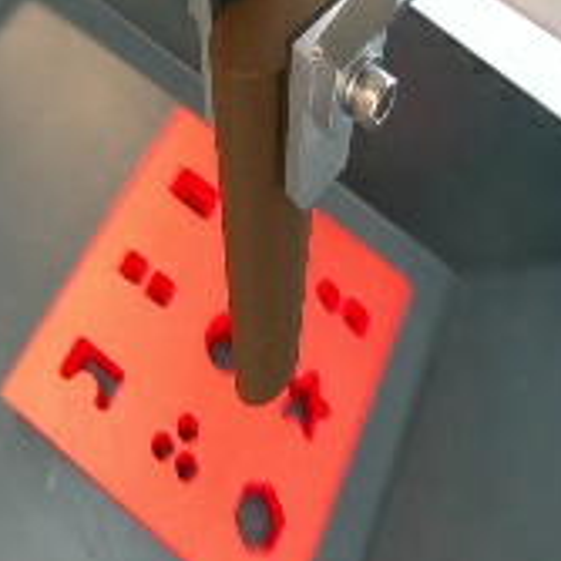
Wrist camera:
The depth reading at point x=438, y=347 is 48.8 cm.
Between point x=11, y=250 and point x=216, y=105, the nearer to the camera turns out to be point x=216, y=105.
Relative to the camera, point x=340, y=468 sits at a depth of 39.3 cm.
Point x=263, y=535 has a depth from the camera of 40.8 cm.
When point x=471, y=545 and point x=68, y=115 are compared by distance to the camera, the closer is point x=471, y=545.
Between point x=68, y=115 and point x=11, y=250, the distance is 11.3 cm.
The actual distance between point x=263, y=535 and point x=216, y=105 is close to 33.1 cm.
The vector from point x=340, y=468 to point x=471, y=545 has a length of 9.8 cm.
